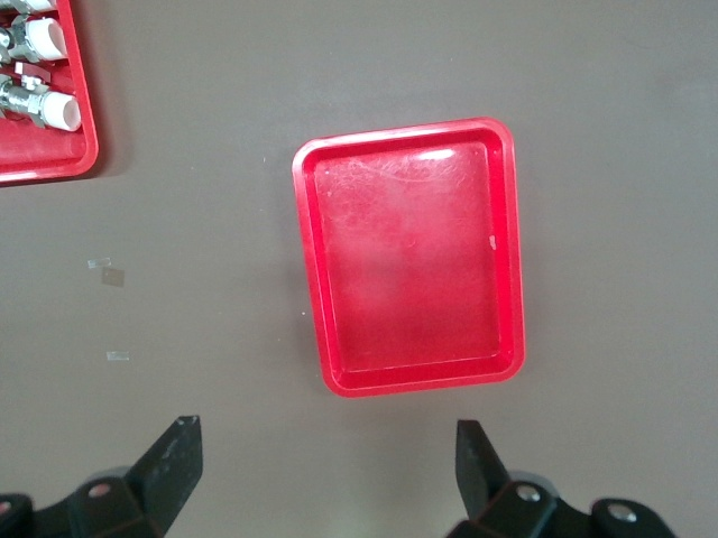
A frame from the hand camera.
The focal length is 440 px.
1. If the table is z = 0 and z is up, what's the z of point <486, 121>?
3.0 centimetres
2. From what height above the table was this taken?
55.8 centimetres
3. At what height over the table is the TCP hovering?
40.9 centimetres
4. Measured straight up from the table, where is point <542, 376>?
0.0 centimetres
